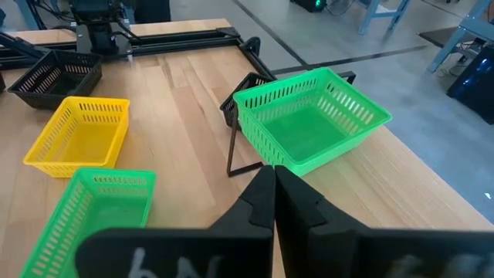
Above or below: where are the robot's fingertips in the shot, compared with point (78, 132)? Below
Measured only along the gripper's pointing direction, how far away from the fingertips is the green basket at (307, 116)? 24.8 centimeters
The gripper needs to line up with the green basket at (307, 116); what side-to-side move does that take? Right: 7.6 centimeters
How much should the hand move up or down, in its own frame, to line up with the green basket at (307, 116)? Down: 4.0 centimeters
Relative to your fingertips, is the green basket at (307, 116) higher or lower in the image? Higher
